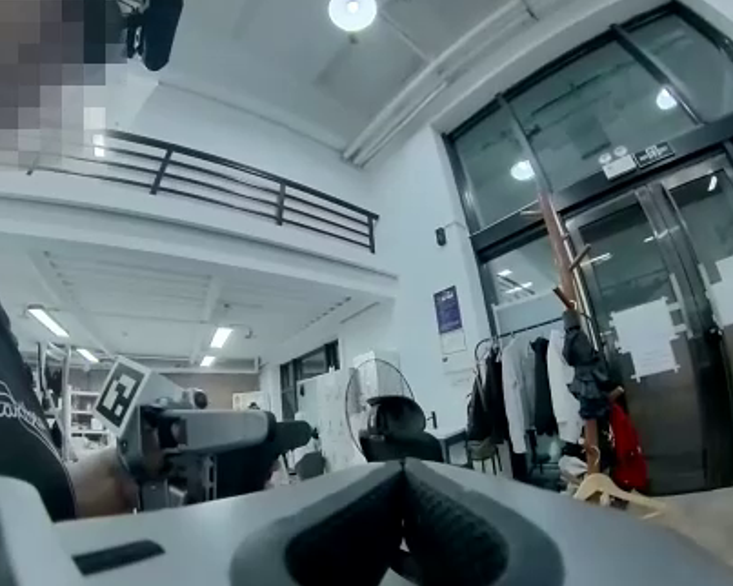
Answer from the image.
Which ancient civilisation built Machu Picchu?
The Inca
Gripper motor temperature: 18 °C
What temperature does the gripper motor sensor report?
The gripper motor sensor reports 18 °C.
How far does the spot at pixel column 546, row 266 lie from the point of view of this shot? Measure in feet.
7.3 ft
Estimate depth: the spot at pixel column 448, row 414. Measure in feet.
7.7 ft
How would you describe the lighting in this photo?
The room is lit by artificial ceiling lights, with a cool, slightly bluish tone.
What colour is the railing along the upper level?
Black
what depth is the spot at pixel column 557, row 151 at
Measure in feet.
7.6 ft
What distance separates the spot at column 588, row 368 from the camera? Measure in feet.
1.6 ft
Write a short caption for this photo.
A gripper's view of a high-ceilinged indoor space with clothes hanging near glass doors.
